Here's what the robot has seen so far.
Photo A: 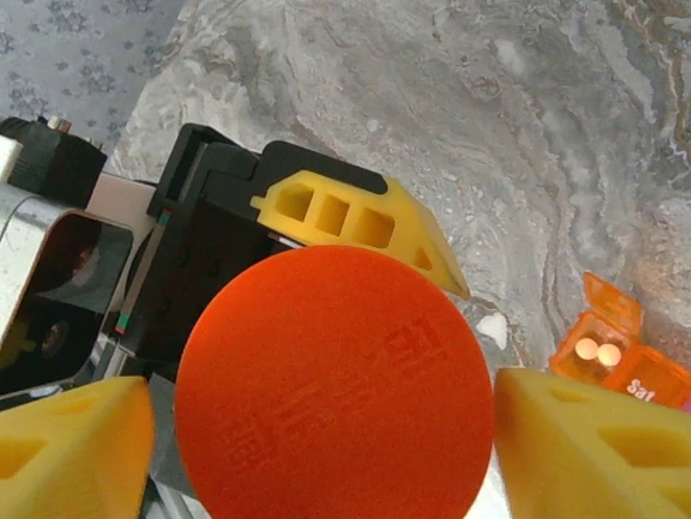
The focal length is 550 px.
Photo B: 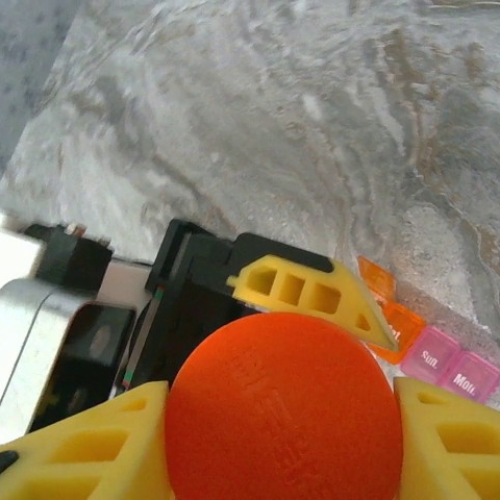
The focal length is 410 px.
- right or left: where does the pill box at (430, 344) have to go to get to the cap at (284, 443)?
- Left
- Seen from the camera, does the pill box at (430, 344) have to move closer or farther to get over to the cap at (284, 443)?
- Closer
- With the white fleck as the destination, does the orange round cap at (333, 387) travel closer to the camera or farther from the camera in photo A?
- Farther
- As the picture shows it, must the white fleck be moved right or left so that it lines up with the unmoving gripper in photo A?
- Left
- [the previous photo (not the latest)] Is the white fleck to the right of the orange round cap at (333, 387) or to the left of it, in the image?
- Right
